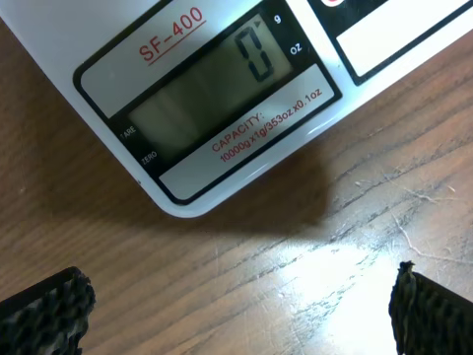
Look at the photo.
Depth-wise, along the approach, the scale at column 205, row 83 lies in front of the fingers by 3 cm.
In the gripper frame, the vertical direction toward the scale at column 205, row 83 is up.
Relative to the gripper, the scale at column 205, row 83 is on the left.
